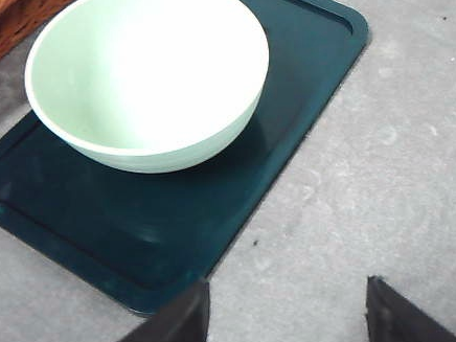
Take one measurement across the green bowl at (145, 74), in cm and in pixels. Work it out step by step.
True span ≈ 12.8 cm
Opposite edges: (25, 75), (265, 75)
Span in the image = 265 - 25 = 240 px
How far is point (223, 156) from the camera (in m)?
0.306
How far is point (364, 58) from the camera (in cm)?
35.4
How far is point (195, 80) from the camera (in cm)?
31.8
